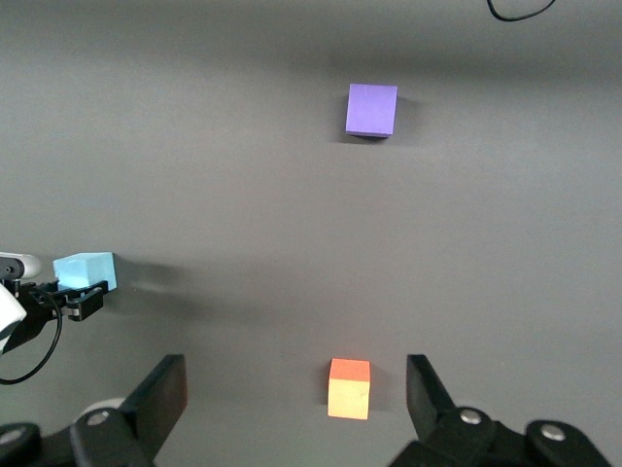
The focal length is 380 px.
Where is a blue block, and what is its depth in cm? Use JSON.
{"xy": [86, 270], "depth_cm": 56.8}
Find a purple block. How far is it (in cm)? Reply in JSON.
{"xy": [371, 109], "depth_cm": 48.5}
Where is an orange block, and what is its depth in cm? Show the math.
Position in the image: (349, 387)
Opposite edges: (327, 387), (370, 390)
Apparent span = sqrt((370 - 327)**2 + (390 - 387)**2) = 43 px
Actual span ~ 6.3 cm
Distance from the camera = focal length * actual span / apparent span = 380 * 6.3 / 43 = 55.7 cm
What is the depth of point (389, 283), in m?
0.581
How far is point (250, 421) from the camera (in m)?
0.653
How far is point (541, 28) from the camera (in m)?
0.495
